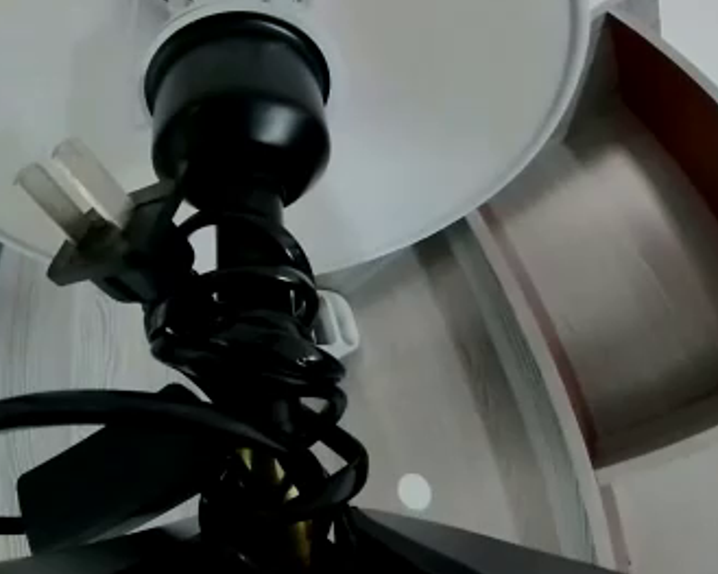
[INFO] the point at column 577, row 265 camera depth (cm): 33.0
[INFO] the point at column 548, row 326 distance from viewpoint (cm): 33.4
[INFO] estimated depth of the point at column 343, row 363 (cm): 49.7
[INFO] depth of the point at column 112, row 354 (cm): 29.1
